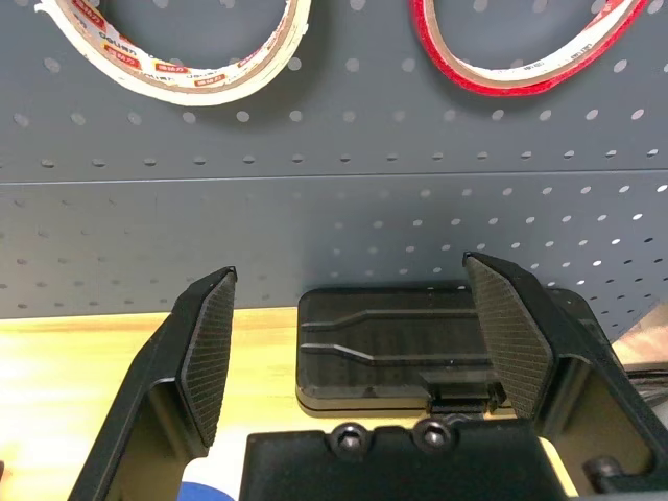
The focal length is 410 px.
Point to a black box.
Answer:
[397,344]

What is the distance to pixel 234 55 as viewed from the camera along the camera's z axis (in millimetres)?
220
